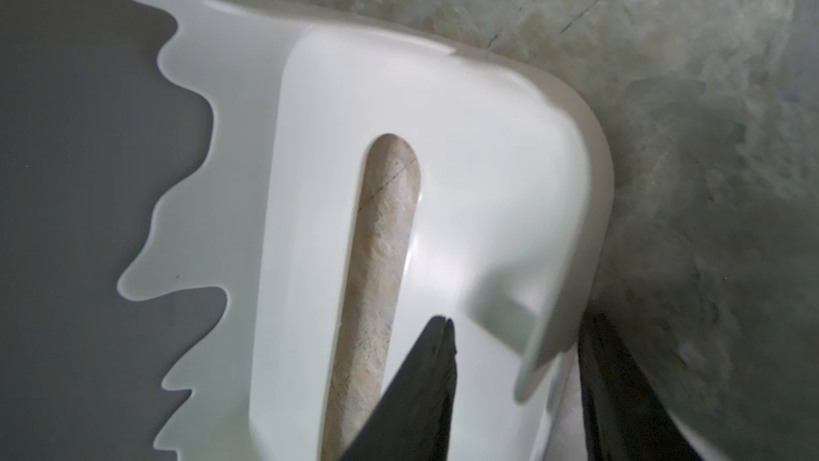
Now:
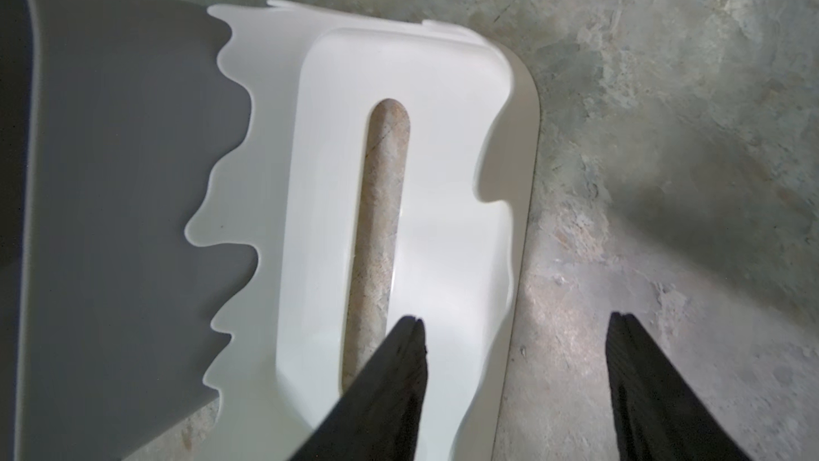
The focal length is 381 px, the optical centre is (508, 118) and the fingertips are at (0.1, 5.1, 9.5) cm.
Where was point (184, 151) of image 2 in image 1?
[124, 173]
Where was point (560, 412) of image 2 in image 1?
out of view
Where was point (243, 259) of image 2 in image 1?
[207, 305]
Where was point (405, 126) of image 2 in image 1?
[418, 171]
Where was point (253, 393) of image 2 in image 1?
[222, 451]
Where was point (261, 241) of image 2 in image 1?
[231, 285]
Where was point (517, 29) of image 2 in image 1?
[598, 47]
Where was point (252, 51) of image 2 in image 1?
[207, 52]
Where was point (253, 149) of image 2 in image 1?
[215, 175]
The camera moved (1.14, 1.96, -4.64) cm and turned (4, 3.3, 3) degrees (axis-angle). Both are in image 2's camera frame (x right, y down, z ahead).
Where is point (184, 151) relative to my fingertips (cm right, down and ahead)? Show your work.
In image 1: (124, 173)
Lens distortion: small
With the camera's turn undone = (124, 173) rotated by (-4, -3.3, -3) degrees = (75, 227)
Parallax in x = 75 − 184 = -109 px
Pixels from centre = 75 − 508 = -433 px
Depth = (focal length × move right − pixels from centre × move ahead) ÷ parallax = (381 × 1.14 − (-433) × (-4.64)) ÷ (-109) = (434.34 − 2009.12) ÷ (-109) = -1574.78 ÷ (-109) = 14.4 cm
Right of the camera = (x − centre x) × depth ÷ focal length = (184 − 508) × 14.4 ÷ 381 = -12.2 cm
Down from the camera = (y − centre y) × depth ÷ focal length = (151 − 118) × 14.4 ÷ 381 = 1.2 cm
From the fingertips = (right, down, depth) − fingertips = (-12.2, 1.2, 14.4) − (0.1, 5.1, 9.5) = (-12.3, -3.9, 4.9) cm
Is that point where the fingertips would close? no
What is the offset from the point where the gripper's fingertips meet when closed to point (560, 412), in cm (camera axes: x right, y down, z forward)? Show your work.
In image 1: out of view, so can't triangulate
Depth by eye ≈ 13.6 cm
Right of the camera ≈ 1.8 cm
Down from the camera ≈ 9.8 cm
From the fingertips = (right, down, depth) − fingertips = (1.8, 9.8, 13.6) − (0.1, 5.1, 9.5) = (1.7, 4.7, 4.1) cm
Is that point where the fingertips would close? no
